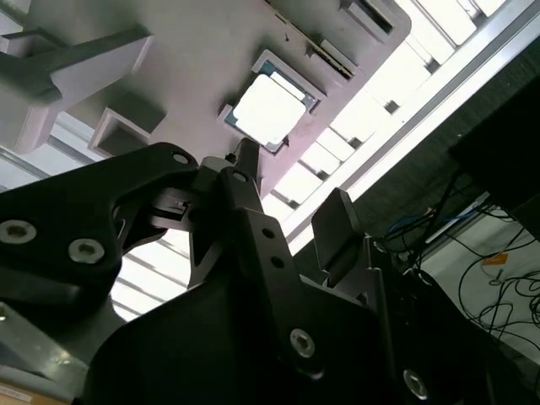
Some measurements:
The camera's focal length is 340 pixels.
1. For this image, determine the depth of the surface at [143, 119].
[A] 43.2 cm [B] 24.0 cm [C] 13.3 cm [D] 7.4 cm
[B] 24.0 cm
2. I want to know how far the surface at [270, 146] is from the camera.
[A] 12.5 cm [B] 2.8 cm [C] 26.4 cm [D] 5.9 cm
[C] 26.4 cm
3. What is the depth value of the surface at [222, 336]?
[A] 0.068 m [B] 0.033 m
[A] 0.068 m
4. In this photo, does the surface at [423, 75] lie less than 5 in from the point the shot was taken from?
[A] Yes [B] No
[B] No
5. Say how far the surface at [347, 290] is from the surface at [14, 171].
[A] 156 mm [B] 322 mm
[B] 322 mm
